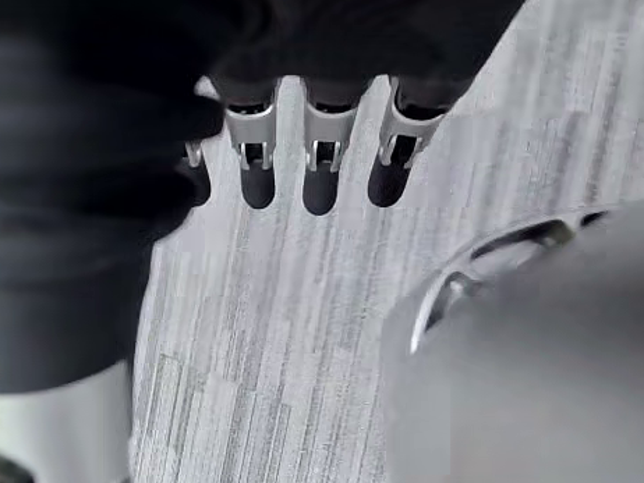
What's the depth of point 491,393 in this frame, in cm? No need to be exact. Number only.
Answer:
16
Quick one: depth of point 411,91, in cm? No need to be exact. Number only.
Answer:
11
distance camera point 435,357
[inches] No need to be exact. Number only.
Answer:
8
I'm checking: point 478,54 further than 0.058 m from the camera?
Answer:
yes
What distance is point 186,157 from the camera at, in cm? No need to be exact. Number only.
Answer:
7
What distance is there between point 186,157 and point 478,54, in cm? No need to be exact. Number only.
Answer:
7
